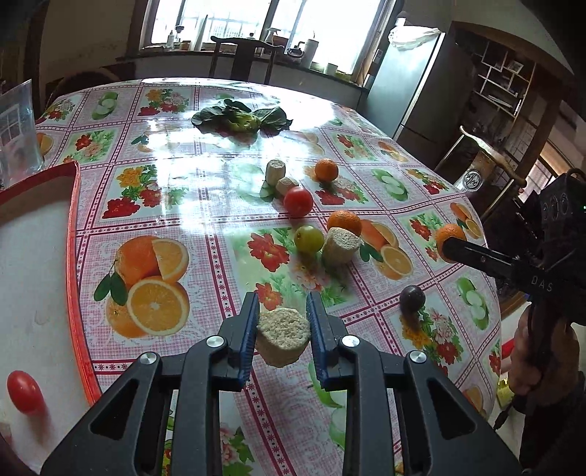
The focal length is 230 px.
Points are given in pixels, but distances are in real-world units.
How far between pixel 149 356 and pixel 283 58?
176.7 centimetres

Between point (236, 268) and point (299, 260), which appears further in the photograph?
point (299, 260)

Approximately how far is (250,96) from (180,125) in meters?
0.20

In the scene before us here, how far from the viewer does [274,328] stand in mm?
98

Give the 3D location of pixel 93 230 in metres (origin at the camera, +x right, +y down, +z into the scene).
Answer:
(-0.176, -0.009, 0.157)

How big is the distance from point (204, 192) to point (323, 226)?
0.443 ft

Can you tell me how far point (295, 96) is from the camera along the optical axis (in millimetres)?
497

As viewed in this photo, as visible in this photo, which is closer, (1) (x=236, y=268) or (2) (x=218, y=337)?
(2) (x=218, y=337)

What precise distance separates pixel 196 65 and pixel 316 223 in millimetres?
1501

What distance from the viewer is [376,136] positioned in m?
0.51

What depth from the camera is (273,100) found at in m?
0.45

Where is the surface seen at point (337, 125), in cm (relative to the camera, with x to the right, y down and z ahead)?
(13.0, -26.8, 46.9)

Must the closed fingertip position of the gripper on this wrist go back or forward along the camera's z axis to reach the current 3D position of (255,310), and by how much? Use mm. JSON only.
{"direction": "back", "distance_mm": 26}

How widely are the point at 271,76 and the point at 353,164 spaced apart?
53.38 inches

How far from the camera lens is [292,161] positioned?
0.33 metres

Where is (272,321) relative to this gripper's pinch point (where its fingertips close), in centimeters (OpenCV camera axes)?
(-0.4, 0.3, -3.0)

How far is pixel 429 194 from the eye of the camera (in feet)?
1.16

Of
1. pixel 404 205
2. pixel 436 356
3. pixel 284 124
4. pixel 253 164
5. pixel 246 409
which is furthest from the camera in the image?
pixel 284 124

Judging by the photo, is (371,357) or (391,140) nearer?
(371,357)

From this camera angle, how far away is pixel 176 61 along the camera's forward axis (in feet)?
3.28

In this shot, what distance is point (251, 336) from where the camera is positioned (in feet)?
0.29

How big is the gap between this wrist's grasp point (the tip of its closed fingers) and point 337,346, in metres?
0.06

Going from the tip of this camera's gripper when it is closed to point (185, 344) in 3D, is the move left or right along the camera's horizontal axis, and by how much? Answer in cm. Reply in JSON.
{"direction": "left", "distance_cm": 6.2}

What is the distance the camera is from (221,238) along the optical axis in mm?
195

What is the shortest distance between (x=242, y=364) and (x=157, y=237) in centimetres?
14.7

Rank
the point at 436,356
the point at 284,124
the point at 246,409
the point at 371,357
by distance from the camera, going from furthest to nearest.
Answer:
the point at 284,124
the point at 436,356
the point at 246,409
the point at 371,357

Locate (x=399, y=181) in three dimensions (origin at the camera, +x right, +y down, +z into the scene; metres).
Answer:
(0.218, -0.109, 0.367)
